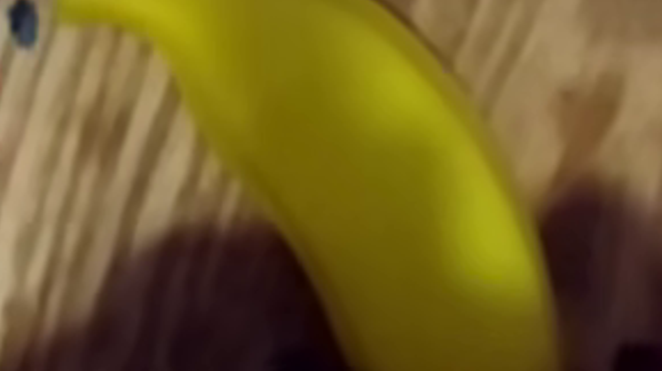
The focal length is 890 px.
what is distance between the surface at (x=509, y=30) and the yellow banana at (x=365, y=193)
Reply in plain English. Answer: It's about 1.8 in.
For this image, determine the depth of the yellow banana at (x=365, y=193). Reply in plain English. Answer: It's roughly 4.5 in from the lens.
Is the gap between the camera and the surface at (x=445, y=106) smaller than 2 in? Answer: no
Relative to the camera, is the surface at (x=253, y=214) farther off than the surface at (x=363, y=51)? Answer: yes
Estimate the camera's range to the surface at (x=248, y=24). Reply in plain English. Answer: Estimated at 4.6 in.
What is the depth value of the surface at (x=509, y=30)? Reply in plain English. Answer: That's 5.7 in.
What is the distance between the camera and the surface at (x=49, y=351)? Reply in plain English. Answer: The depth is 5.5 in.
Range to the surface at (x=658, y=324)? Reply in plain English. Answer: Roughly 6.0 in.
